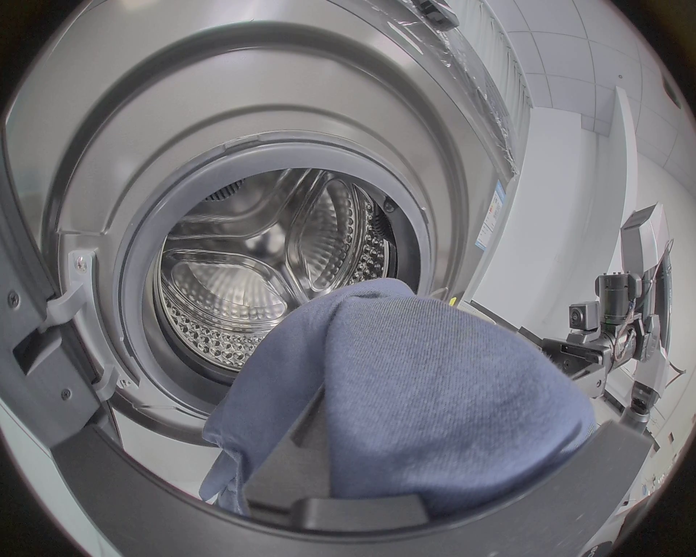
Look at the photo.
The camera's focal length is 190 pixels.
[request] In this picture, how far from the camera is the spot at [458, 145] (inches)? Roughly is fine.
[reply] 6
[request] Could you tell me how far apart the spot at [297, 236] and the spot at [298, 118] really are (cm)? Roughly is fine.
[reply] 33
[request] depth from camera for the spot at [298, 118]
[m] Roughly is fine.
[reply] 0.09
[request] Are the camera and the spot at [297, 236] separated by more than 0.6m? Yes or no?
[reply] no
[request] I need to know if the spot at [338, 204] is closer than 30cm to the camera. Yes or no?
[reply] no
